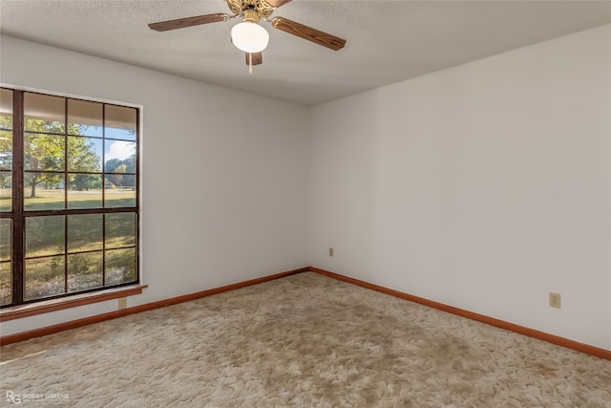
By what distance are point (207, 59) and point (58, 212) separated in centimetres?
194

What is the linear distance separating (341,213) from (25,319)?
343cm

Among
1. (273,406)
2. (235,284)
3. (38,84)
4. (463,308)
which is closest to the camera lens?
(273,406)

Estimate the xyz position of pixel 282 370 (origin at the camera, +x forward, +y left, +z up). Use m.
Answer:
(2.26, 0.16, -1.17)

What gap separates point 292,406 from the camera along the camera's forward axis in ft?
6.23

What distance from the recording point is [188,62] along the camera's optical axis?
3094 mm

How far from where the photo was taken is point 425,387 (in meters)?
2.07

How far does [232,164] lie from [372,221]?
189cm

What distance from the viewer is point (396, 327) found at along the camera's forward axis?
2.95m

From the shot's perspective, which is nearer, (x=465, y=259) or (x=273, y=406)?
(x=273, y=406)

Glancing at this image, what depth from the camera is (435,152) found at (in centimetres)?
340

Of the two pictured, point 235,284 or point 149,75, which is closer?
point 149,75

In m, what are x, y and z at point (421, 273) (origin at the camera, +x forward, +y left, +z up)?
(3.55, -1.28, -0.77)

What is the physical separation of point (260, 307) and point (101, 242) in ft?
5.57

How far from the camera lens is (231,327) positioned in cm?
294

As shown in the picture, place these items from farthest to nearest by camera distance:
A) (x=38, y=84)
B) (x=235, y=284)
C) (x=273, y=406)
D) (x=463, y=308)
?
(x=235, y=284)
(x=463, y=308)
(x=38, y=84)
(x=273, y=406)

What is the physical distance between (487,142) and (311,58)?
1820mm

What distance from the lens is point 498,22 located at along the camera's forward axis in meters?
2.34

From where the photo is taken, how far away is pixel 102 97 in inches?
120

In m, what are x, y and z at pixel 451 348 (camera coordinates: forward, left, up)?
(2.55, -1.16, -1.15)

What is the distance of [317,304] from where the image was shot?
11.6 ft

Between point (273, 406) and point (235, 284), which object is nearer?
point (273, 406)

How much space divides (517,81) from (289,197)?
9.62ft
